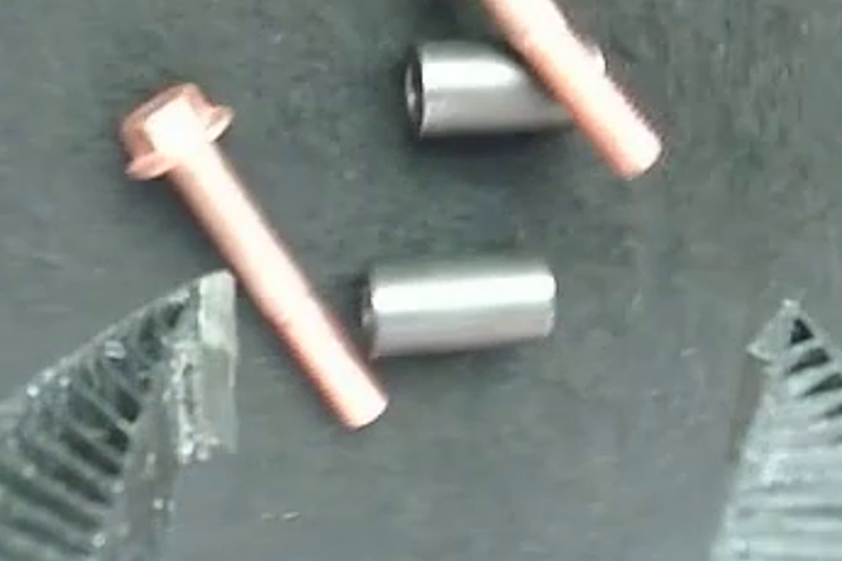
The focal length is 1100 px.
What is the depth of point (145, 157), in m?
0.195
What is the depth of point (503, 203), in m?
0.214
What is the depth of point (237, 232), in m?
0.199
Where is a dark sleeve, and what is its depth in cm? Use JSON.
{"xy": [460, 308], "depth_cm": 20.4}
